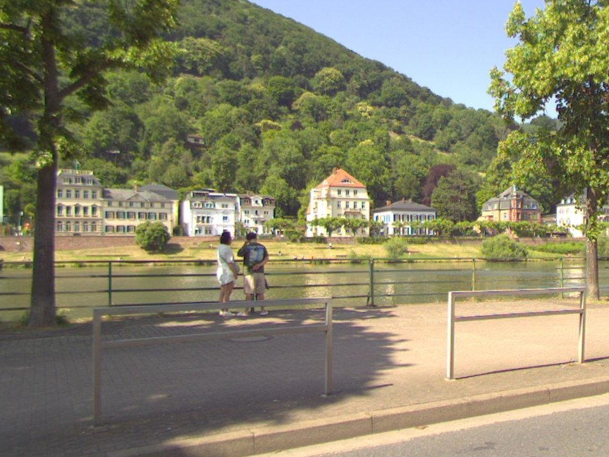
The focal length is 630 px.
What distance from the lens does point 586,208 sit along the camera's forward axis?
1458cm

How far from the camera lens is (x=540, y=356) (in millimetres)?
7519

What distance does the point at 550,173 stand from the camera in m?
15.8

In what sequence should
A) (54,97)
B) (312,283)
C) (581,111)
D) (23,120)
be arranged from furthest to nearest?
(581,111) > (312,283) > (23,120) > (54,97)

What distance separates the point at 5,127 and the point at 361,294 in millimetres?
7350

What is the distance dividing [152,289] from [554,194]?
414 inches

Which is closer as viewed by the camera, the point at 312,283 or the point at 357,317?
the point at 357,317

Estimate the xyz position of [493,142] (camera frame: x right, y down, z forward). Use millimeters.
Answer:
(5245, -2302, 16707)

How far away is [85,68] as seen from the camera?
38.9ft

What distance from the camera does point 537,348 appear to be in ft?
26.3

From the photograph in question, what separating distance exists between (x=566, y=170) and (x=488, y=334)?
6484 millimetres

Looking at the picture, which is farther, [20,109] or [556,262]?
[556,262]

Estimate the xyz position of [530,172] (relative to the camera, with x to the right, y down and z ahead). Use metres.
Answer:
(5.91, -1.40, 15.66)

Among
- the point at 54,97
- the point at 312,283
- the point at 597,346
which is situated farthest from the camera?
the point at 312,283

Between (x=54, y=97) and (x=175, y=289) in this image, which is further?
(x=175, y=289)

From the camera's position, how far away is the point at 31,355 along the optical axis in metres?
8.54

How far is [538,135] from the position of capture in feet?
50.2

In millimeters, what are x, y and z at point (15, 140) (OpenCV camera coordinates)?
(-4712, -1412, 11391)

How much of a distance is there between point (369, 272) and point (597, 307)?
5.06 m

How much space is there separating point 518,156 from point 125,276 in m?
9.96

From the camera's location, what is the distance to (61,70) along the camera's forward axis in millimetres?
11942

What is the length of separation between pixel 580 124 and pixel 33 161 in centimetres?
1210

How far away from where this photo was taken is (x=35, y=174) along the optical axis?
11320mm
